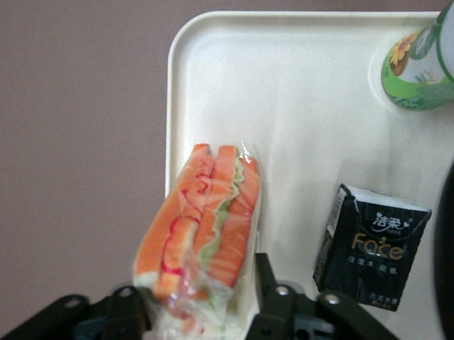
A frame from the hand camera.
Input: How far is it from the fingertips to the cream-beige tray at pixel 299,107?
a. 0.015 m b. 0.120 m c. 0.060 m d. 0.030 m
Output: b. 0.120 m
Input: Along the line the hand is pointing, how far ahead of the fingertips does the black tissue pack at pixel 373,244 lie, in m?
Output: 0.015 m
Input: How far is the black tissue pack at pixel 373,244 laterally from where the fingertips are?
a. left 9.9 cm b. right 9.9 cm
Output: b. right 9.9 cm
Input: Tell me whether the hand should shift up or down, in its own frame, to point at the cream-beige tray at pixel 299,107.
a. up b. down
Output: a. up
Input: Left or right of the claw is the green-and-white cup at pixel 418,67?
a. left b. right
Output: b. right
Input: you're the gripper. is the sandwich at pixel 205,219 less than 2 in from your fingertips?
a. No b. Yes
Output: b. Yes
